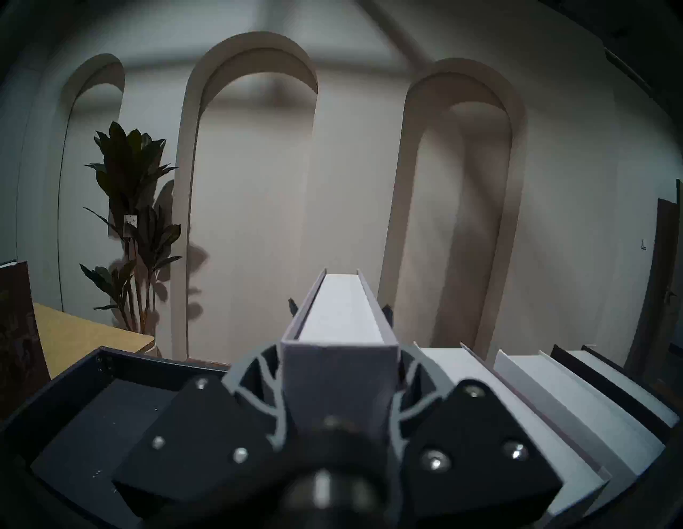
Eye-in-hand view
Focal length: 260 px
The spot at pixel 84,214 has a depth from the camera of 65 inches.
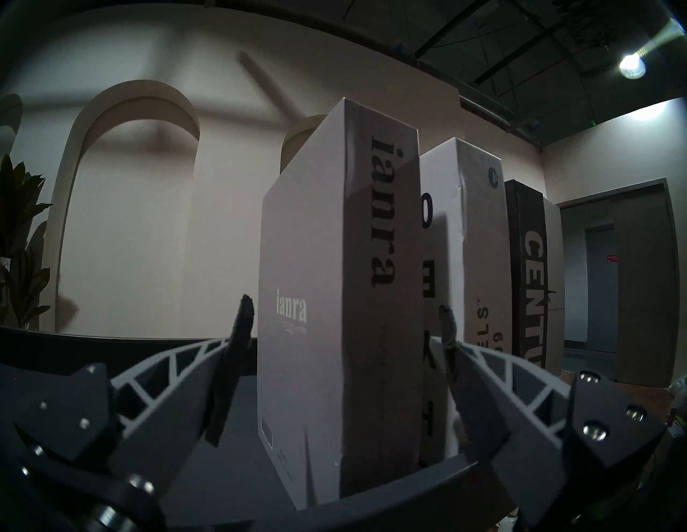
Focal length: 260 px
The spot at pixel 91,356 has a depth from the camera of 12 inches.
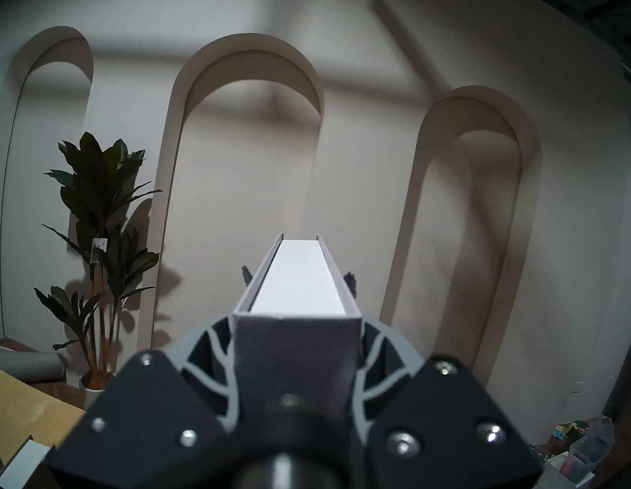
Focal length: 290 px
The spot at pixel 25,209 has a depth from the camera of 59 inches.
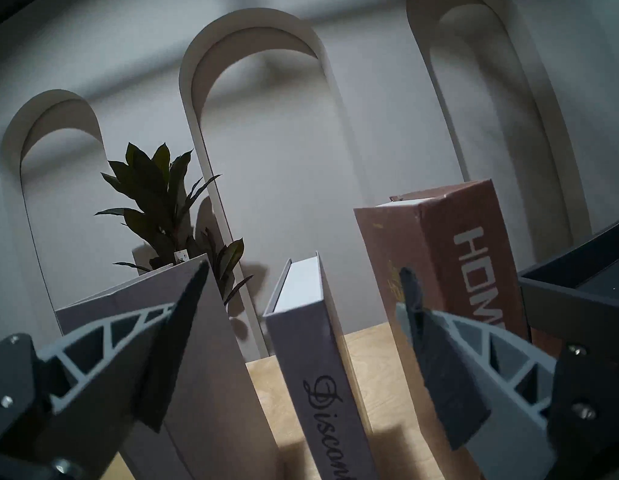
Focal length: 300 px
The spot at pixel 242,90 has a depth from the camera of 64 inches.
